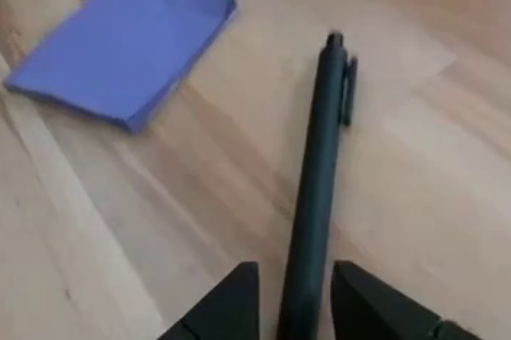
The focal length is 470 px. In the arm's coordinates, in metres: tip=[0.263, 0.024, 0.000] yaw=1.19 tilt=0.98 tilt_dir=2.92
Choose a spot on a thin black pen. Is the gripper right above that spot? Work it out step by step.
Thin black pen: at (307, 222)
Going straight down, the gripper lands at: (308, 295)
Error right in the image ~ 0.001 m
Error up in the image ~ 0.021 m
Image right, in the arm's axes = (cos(yaw), sin(yaw)) = (cos(1.19), sin(1.19)) = (0.372, 0.928)
Image up, in the arm's axes = (-sin(yaw), cos(yaw)) = (-0.928, 0.372)
Move = error right * image right + error up * image up = 0.001 * (0.372, 0.928) + 0.021 * (-0.928, 0.372) = (-0.019, 0.009) m
Goal = tip + move = (0.263, 0.024) + (-0.019, 0.009) = (0.244, 0.033) m
Length of the move = sqrt((-0.019)**2 + 0.009**2) = 0.021 m
Lined up (within 0.02 m)? 0.021 >= 0.02, so no
